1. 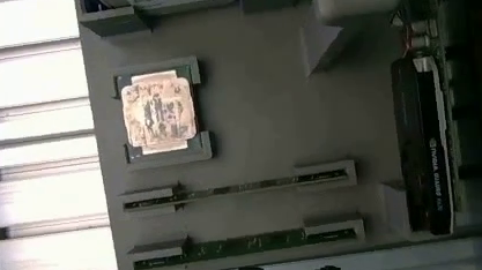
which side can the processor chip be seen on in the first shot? Left
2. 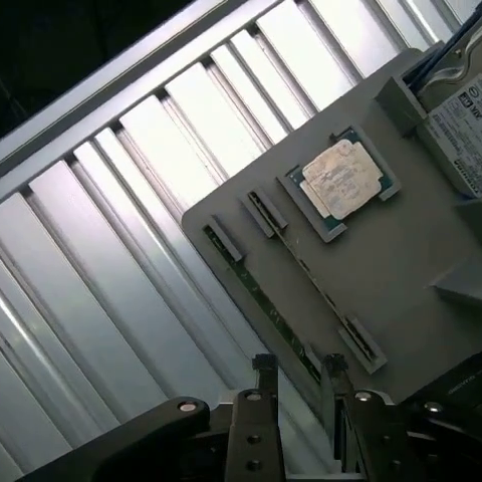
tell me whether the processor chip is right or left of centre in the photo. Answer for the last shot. Right
